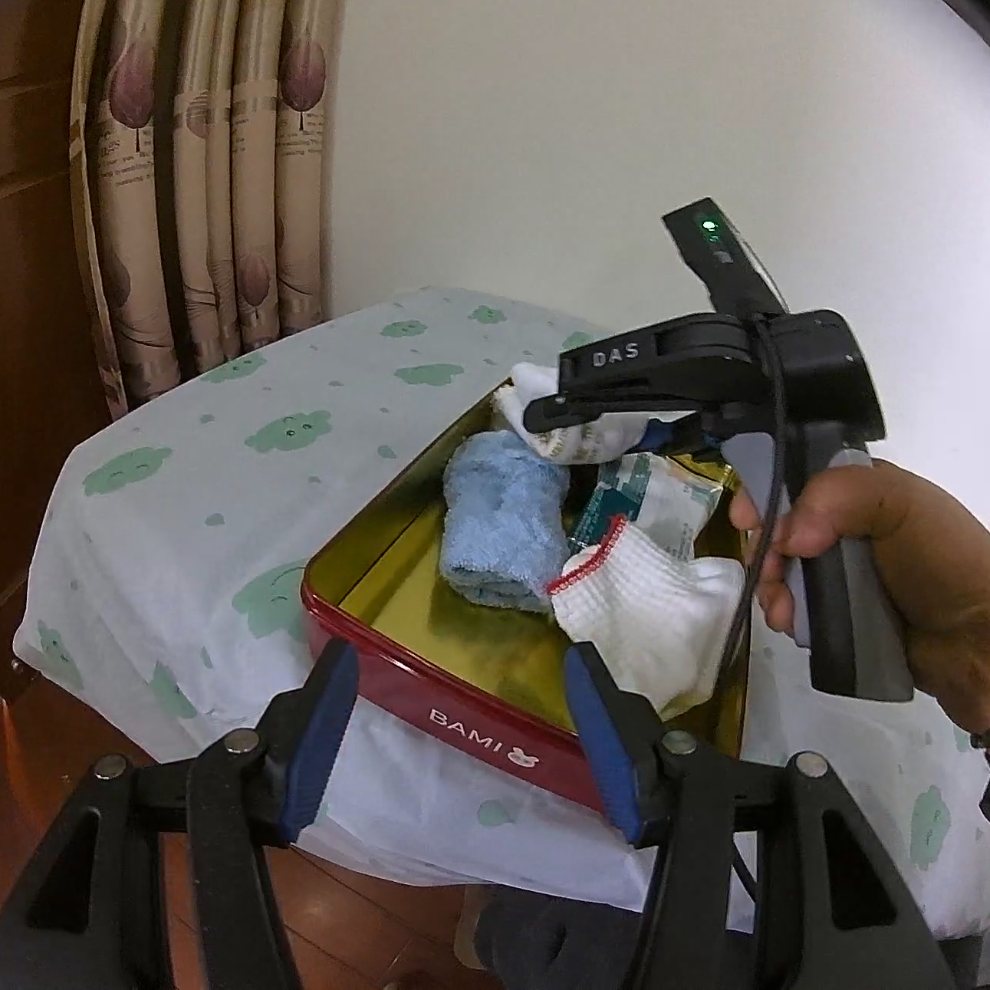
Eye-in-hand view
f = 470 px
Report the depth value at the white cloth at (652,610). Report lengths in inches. 7.3 in
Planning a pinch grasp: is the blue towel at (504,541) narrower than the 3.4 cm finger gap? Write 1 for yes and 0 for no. 0
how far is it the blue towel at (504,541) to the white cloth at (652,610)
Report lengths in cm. 7.3 cm
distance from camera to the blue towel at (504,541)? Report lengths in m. 0.212 m
